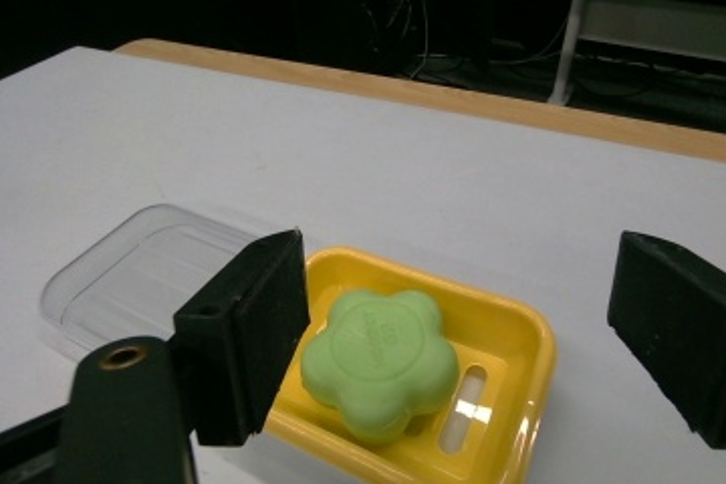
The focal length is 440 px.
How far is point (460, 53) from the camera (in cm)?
171.7
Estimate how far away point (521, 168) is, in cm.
32.2
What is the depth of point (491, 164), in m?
0.327
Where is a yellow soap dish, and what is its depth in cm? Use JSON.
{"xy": [515, 333], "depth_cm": 20.1}
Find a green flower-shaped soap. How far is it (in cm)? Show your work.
Pixel: (380, 361)
Opposite edges: (336, 410), (435, 301)
Apparent size = √((435 - 336)² + (410 - 301)²) = 147 px
Real size ≈ 6.0 cm
Depth = focal length × real size / apparent size = 440 × 6.0 / 147 = 18.0 cm
